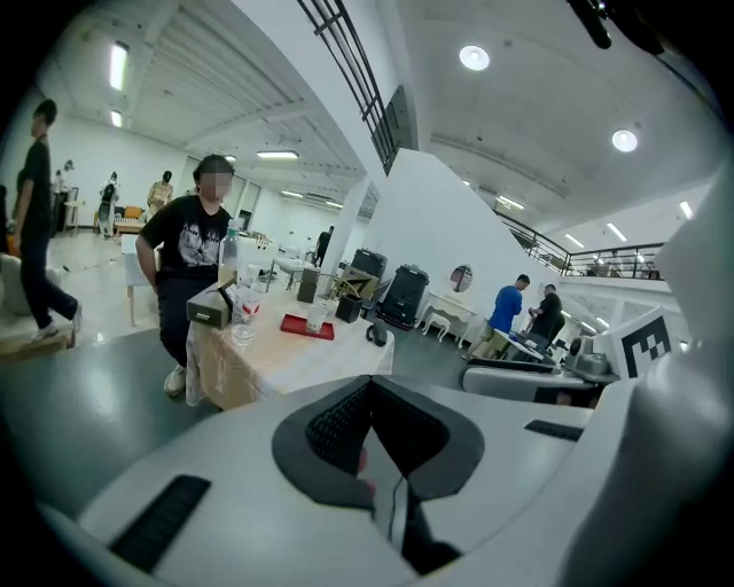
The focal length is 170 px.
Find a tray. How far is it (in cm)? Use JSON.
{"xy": [294, 325], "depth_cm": 60.6}
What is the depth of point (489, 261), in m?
3.069
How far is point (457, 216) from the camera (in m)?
3.145
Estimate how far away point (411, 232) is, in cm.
338.5
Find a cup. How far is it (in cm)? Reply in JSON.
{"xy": [317, 312], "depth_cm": 61.9}
